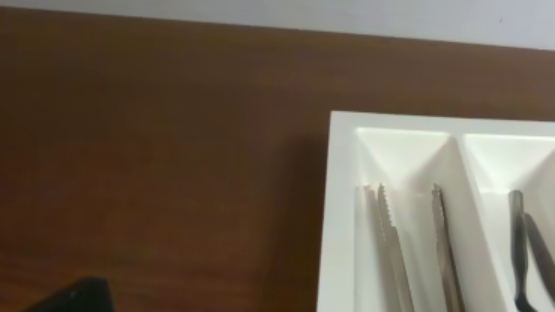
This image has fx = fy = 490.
range to the point at (446, 126) = 34.5 centimeters
depth at the point at (348, 186) = 29.8 centimeters
depth reading for the point at (3, 125) = 45.8 centimeters
distance from the point at (498, 234) to the point at (209, 161) = 22.9 centimeters
distance to the point at (354, 39) minus distance to the point at (209, 161) = 18.7 centimeters
